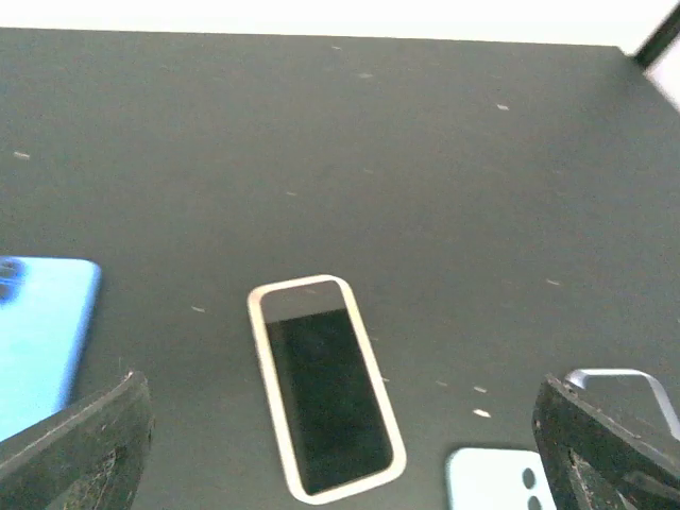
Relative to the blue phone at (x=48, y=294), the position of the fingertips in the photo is lower.
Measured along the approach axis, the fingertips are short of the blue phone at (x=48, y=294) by 0.18 metres.
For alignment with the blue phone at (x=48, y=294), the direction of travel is left.
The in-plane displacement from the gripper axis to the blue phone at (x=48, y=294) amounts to 0.21 metres left and 0.08 metres down.
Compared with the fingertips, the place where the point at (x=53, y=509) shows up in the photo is lower.
